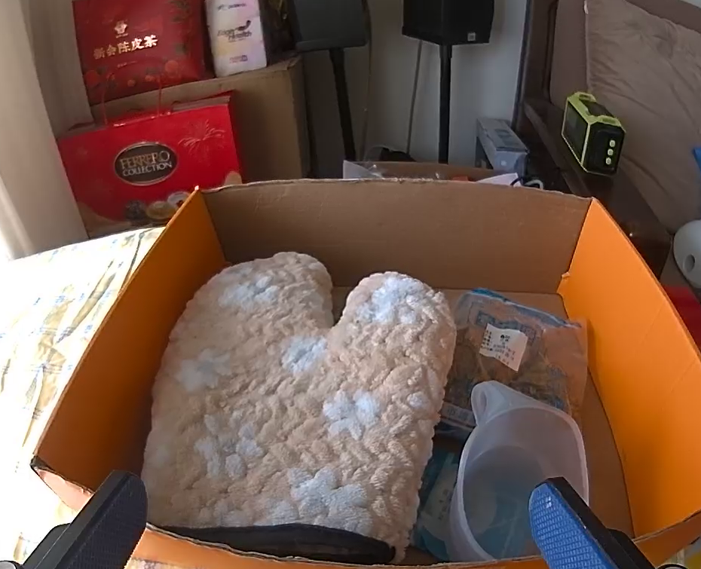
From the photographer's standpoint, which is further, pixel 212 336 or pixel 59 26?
pixel 59 26

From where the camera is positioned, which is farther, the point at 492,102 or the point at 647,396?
the point at 492,102

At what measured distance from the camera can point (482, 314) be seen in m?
0.284

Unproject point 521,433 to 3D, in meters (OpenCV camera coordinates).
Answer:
(0.076, 0.064, 0.188)

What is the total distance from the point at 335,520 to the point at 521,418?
0.292ft

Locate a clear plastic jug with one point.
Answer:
(517,467)

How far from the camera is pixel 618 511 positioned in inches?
8.09

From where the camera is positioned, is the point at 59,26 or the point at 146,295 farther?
the point at 59,26

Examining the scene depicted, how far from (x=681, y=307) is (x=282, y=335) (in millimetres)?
364

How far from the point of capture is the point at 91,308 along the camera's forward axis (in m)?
0.373

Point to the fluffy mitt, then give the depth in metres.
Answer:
[291,407], 0.212 metres

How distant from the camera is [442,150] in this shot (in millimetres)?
1078

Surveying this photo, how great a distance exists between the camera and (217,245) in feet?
1.139

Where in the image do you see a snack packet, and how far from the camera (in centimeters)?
(517, 354), 26.8 centimeters

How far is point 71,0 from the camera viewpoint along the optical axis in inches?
22.86

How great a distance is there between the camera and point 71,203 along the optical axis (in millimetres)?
630

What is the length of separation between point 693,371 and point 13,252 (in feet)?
2.258

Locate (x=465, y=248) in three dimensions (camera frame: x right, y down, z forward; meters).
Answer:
(0.086, -0.028, 0.341)

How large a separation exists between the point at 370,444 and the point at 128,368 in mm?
132

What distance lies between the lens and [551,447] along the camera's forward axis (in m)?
0.187
